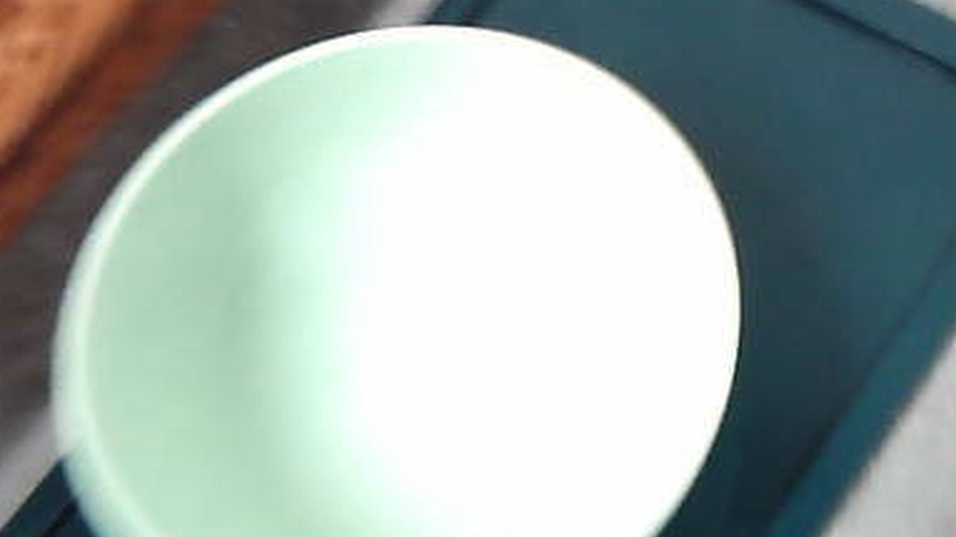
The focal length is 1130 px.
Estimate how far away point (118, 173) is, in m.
0.306
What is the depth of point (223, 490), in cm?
24.3
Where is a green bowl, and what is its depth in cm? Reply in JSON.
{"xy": [398, 325], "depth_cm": 27.1}
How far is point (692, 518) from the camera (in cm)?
26.2
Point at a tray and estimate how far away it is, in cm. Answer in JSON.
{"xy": [882, 146], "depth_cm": 28.5}
